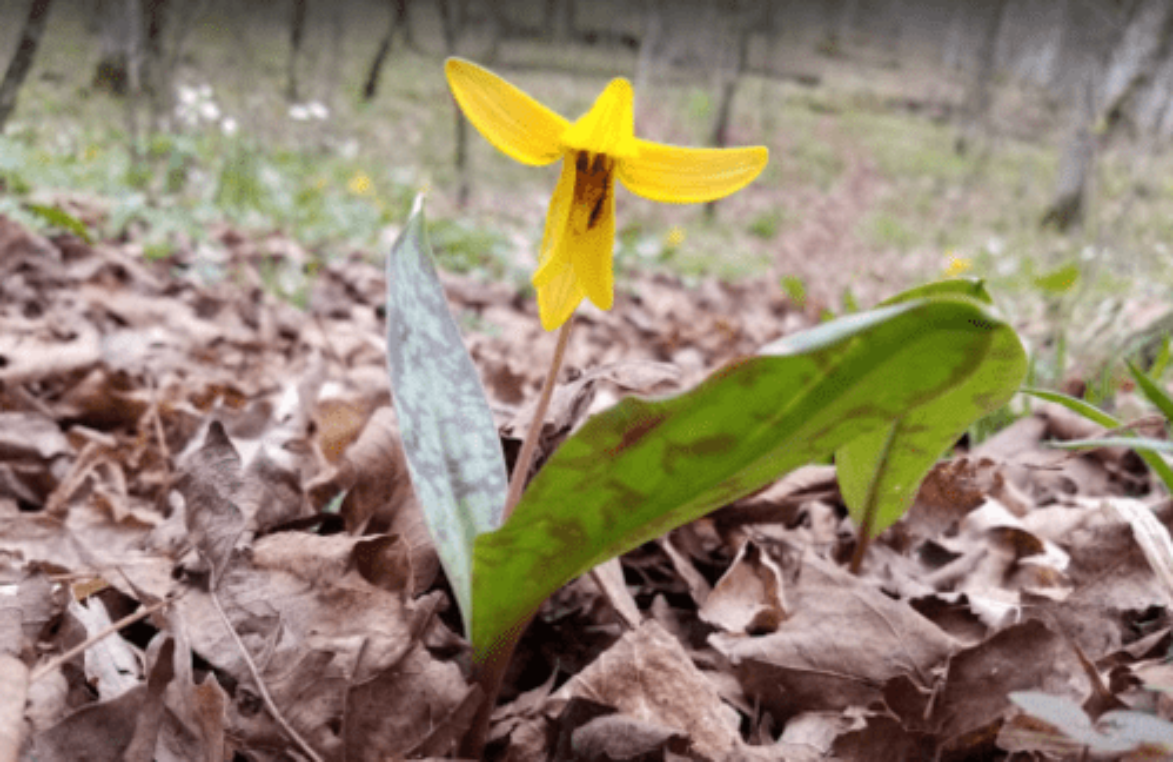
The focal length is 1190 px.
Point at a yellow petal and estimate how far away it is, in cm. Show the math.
Pixel: (558, 257)
Endpoints: (551, 330), (567, 156)
Size in pixels = sqrt((567 - 551)^2 + (330 - 156)^2) = 175 px
True size: about 3.1 cm
Depth = focal length * true size / size in pixels = 1190 * 3.1 / 175 = 21.1 cm
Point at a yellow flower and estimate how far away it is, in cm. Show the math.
Pixel: (591, 177)
Endpoints: (445, 71), (708, 201)
Size in pixels = sqrt((708 - 445)^2 + (201 - 71)^2) = 293 px
True size: about 5.2 cm
Depth = focal length * true size / size in pixels = 1190 * 5.2 / 293 = 21.1 cm
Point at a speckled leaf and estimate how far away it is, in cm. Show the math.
Pixel: (718, 443)
Endpoints: (473, 575), (981, 306)
Size in pixels = sqrt((981 - 473)^2 + (575 - 306)^2) = 575 px
True size: about 8.6 cm
Depth = focal length * true size / size in pixels = 1190 * 8.6 / 575 = 17.8 cm
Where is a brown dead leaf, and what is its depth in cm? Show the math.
Pixel: (835, 645)
Endpoints: (734, 664), (939, 629)
Size in pixels = sqrt((939 - 734)^2 + (664 - 629)^2) = 208 px
True size: about 4.1 cm
Depth = focal length * true size / size in pixels = 1190 * 4.1 / 208 = 23.5 cm
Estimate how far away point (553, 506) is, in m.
0.188
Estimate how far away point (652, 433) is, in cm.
17.8
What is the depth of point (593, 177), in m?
0.209
